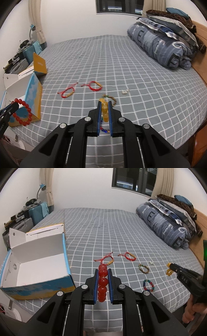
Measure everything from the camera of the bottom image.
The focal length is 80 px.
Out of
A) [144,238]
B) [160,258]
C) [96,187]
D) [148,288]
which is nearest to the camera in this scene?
[148,288]

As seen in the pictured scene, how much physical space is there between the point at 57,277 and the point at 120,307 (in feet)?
0.883

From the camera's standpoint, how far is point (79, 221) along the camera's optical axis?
31.52 inches

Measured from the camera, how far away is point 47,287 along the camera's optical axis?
0.169 metres

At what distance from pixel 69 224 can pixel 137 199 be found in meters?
1.120

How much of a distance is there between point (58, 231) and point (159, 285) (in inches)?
27.73

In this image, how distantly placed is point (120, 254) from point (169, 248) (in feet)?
1.756

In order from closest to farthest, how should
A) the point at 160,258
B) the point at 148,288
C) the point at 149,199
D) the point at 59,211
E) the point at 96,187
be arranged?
1. the point at 148,288
2. the point at 160,258
3. the point at 149,199
4. the point at 96,187
5. the point at 59,211

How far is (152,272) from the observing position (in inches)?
13.81

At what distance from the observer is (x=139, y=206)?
1041mm

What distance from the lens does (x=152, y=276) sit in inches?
12.97

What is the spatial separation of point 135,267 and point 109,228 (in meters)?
0.478

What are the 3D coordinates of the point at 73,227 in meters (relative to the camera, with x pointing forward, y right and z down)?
(0.683, -0.277, -0.229)

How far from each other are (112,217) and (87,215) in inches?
12.59

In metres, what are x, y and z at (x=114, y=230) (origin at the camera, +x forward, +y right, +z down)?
(0.704, 0.098, -0.199)

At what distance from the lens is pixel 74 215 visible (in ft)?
3.034

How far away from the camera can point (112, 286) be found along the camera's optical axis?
78mm

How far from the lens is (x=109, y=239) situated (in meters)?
0.558

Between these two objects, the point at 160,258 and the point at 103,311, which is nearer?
the point at 103,311

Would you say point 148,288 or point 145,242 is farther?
point 145,242

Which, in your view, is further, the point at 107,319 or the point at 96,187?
the point at 96,187

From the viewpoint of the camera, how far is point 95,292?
2.80 inches

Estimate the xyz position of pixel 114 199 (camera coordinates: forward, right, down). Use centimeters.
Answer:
(104.1, 17.3, -82.5)
